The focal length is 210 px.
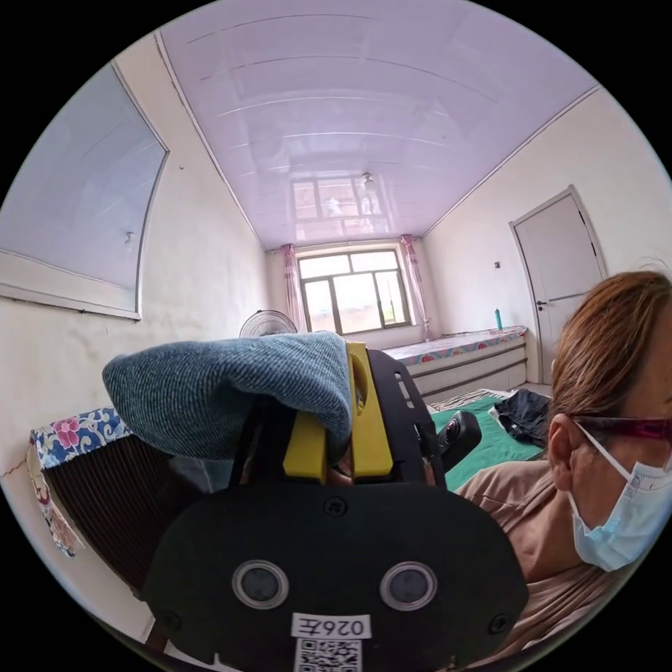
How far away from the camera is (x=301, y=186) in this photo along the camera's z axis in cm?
277.0

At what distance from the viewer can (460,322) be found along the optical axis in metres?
3.993

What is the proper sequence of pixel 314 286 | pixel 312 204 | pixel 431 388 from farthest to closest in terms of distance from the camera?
1. pixel 314 286
2. pixel 312 204
3. pixel 431 388

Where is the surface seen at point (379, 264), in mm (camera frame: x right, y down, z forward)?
(1075, -1816, 4984)

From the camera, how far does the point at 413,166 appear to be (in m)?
2.452

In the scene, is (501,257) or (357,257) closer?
(501,257)

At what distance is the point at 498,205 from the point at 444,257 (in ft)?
5.792

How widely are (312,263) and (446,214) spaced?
10.813ft

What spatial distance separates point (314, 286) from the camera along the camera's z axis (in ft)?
15.833

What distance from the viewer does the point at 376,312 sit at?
4.907 metres

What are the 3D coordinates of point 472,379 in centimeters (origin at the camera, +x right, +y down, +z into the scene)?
(179.1, 54.6, 233.5)

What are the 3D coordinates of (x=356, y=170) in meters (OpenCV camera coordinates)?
(0.287, -2.483, 2.542)

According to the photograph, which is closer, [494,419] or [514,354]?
[494,419]

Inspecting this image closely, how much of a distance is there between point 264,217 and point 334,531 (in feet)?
13.837

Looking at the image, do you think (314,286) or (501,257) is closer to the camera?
(501,257)

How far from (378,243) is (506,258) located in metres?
2.994

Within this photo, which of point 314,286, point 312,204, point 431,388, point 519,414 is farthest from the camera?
point 314,286

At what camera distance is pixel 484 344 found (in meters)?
2.369

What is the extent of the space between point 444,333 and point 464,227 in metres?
2.437

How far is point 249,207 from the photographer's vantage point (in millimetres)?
3001

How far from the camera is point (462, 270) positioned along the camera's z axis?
12.006 ft

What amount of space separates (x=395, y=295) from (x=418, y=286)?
23.91 inches

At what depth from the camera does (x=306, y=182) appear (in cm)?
268.3
